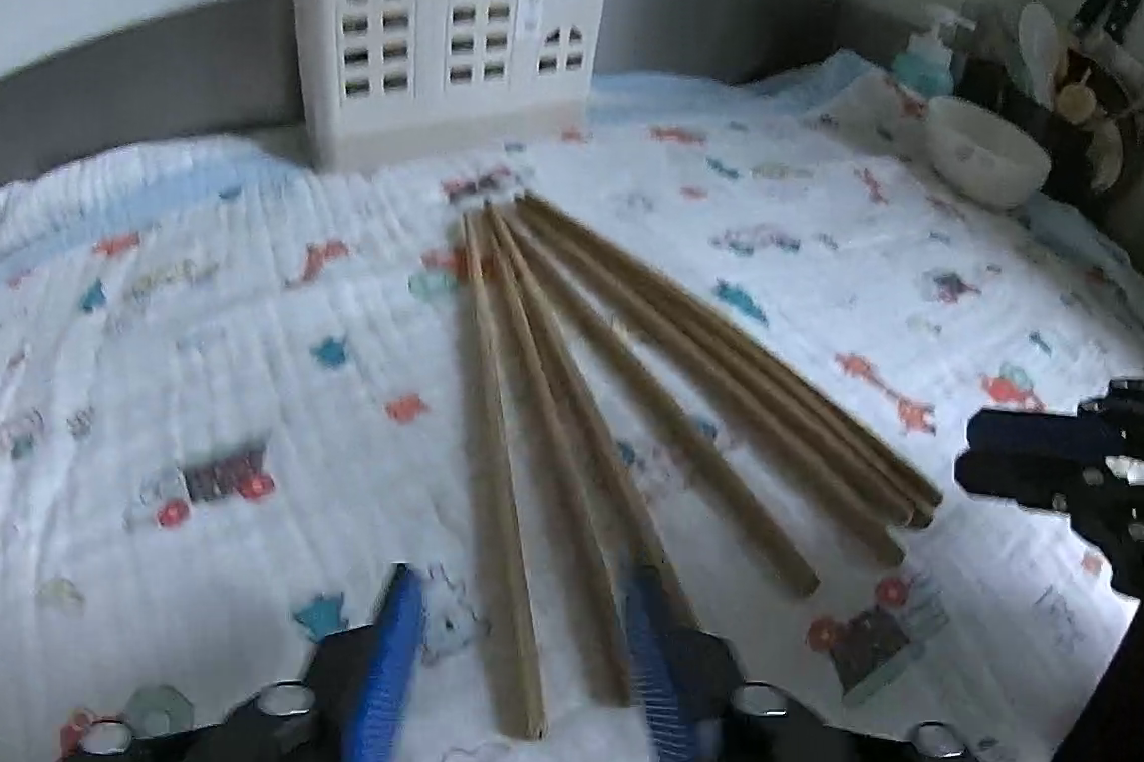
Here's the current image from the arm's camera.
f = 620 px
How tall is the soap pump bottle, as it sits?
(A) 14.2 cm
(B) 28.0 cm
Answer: A
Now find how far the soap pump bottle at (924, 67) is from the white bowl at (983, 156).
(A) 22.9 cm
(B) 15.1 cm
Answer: B
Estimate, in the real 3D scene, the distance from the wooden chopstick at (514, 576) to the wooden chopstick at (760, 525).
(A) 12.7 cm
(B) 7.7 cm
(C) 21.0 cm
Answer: B
